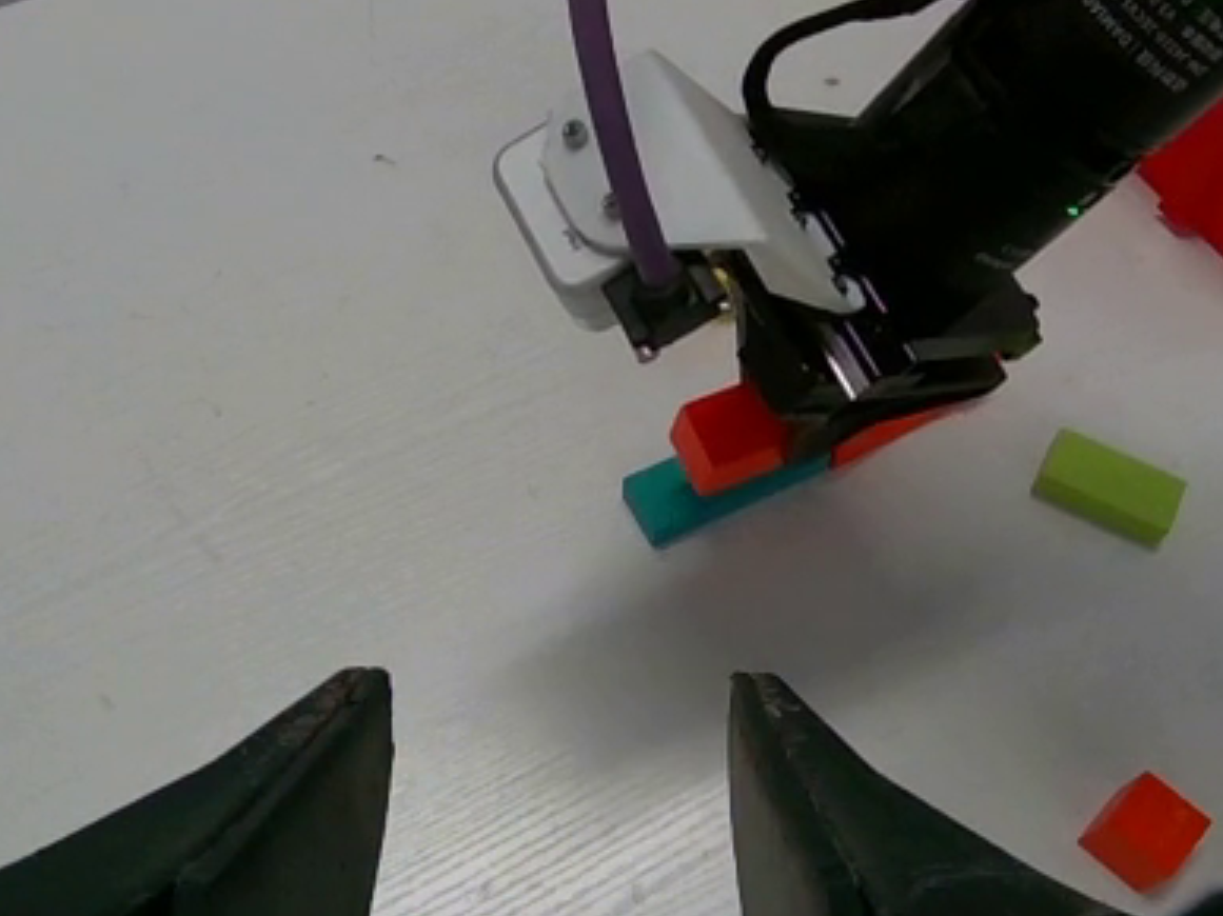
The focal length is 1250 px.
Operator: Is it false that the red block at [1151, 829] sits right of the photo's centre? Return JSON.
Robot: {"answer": "no"}
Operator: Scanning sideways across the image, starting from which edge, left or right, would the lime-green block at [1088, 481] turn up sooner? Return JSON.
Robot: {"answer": "right"}
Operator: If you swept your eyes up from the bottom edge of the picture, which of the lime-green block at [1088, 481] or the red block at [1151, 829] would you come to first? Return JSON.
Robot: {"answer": "the red block"}
